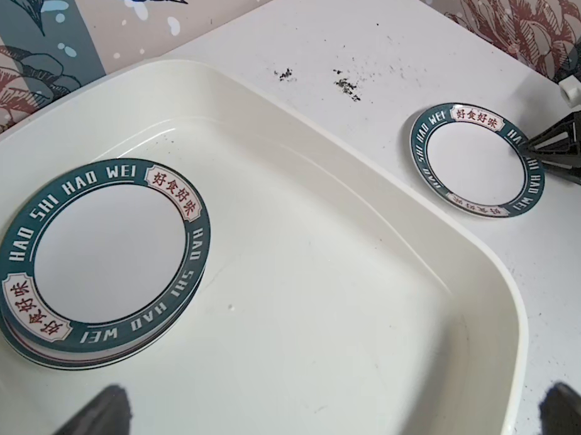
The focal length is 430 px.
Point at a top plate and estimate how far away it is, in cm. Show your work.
Location: (468, 158)
Opposite edges: (412, 128), (542, 193)
Apparent size = sqrt((542 - 412)^2 + (193 - 128)^2) = 145 px
Real size ≈ 18.2 cm
Depth = focal length * real size / apparent size = 430 * 18.2 / 145 = 54.0 cm
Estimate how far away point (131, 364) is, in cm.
36.9
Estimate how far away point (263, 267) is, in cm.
43.7
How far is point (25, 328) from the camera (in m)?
0.351
